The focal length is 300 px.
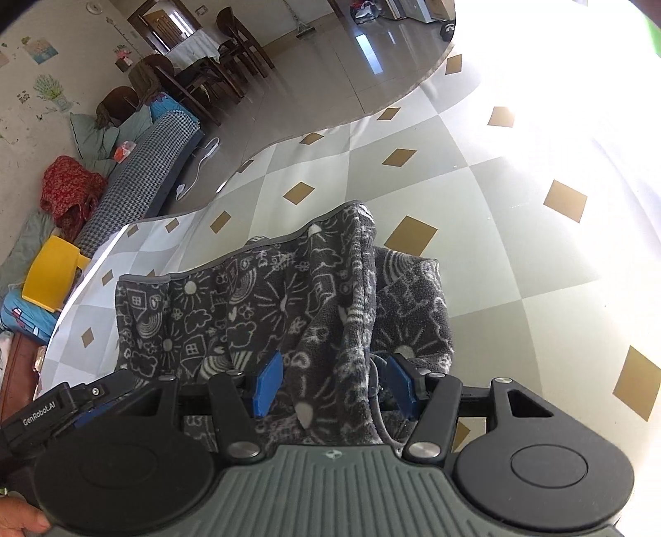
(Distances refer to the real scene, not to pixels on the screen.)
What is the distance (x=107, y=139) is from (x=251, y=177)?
1936 mm

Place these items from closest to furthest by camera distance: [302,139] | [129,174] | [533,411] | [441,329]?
[533,411]
[441,329]
[302,139]
[129,174]

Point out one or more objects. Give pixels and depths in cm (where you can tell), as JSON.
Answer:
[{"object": "garment", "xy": [256, 298]}, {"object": "tablecloth", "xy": [516, 247], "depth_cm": 24.0}, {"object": "yellow chair", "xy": [54, 272]}]

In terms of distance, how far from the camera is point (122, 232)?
2.829ft

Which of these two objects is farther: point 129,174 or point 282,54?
point 282,54

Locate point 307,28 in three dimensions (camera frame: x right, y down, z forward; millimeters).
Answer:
(-335, -3498, 3065)

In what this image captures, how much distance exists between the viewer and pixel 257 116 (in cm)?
171.3

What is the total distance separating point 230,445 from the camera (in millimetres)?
58

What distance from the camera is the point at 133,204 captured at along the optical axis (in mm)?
1210

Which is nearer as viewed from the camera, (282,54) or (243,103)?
(243,103)

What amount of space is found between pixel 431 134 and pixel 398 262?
0.879ft

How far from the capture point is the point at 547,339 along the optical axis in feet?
0.627

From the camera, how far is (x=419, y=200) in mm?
321

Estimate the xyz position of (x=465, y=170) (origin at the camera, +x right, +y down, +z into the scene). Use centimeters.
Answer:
(15.3, -13.4, 31.4)

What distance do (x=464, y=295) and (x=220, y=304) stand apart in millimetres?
281

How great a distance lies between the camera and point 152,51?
2.355 metres

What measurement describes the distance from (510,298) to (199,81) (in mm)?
2549

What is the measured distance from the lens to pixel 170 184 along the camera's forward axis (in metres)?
1.511
